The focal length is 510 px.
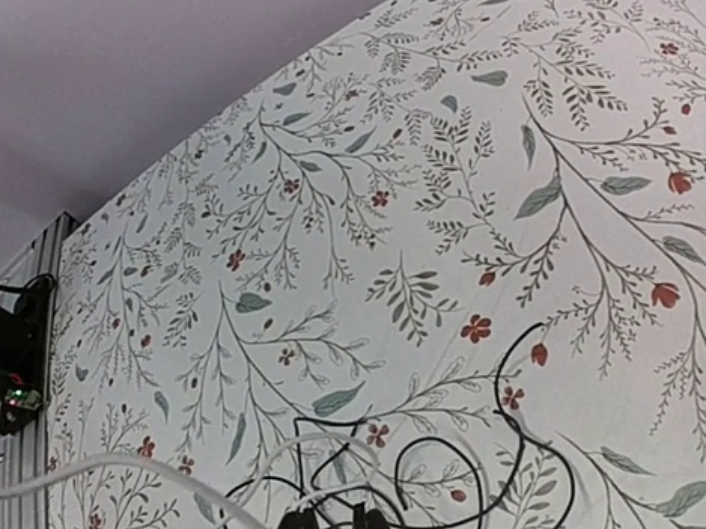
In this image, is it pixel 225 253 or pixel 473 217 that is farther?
pixel 225 253

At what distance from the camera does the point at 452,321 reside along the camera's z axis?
28.6cm

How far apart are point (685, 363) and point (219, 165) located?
0.43 metres

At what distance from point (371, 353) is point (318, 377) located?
0.04 m

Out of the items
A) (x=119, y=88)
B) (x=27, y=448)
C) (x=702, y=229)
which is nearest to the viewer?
(x=702, y=229)

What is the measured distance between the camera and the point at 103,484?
0.34 meters

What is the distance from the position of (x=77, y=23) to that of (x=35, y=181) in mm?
228

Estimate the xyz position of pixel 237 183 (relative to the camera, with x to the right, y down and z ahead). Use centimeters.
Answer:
(-10.6, -7.5, 45.8)

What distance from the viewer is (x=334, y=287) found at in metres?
0.34

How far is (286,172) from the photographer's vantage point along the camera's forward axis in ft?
1.41

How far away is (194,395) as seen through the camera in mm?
345

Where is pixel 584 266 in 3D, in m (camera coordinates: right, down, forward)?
(0.128, 0.001, 0.264)

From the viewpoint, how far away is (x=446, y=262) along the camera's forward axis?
30.9 centimetres

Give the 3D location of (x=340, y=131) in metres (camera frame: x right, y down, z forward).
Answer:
(-0.010, -0.113, 0.427)

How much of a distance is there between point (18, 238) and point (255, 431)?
1.832 feet

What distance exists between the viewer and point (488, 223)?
1.012 ft

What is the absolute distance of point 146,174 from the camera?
22.17 inches

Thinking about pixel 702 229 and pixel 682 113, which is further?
pixel 682 113

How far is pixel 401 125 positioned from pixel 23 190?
0.52m

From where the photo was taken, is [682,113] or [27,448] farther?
[27,448]

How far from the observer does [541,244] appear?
0.931 feet

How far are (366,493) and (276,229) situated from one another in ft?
0.71

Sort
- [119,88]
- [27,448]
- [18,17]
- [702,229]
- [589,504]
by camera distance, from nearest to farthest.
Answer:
[589,504]
[702,229]
[27,448]
[18,17]
[119,88]
